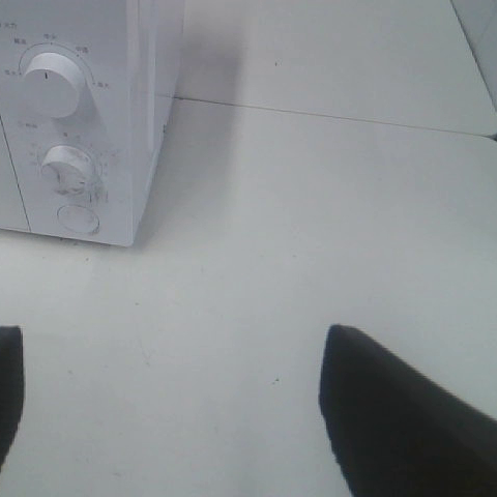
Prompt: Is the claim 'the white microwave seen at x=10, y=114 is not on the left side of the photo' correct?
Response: no

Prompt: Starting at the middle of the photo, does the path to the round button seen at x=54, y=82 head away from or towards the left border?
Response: towards

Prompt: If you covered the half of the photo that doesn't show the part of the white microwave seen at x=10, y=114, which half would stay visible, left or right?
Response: left

